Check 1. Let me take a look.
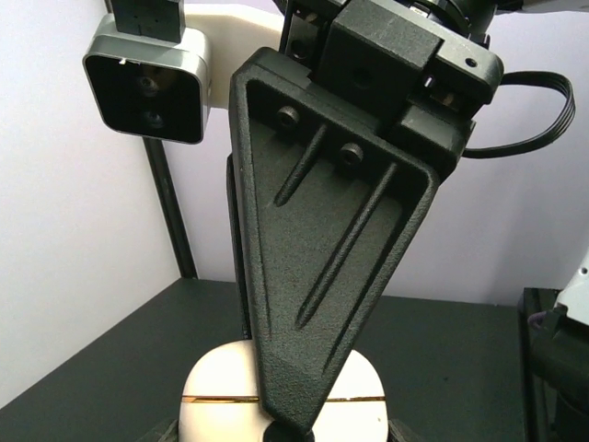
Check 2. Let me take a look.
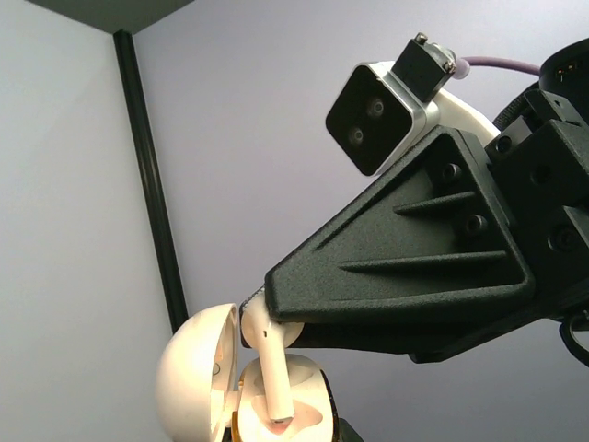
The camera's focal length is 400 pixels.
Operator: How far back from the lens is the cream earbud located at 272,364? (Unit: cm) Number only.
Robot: 9.1
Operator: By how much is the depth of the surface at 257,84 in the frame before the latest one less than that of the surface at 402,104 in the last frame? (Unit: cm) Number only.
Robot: 5.7
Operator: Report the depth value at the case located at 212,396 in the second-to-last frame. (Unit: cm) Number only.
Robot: 9.0
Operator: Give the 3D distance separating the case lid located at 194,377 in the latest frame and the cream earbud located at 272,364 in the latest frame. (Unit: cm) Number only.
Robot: 1.8
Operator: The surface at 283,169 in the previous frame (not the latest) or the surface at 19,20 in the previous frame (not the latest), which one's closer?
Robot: surface at 283,169 in the previous frame (not the latest)
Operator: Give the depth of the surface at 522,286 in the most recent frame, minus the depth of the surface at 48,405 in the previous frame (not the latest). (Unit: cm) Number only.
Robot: -47.6
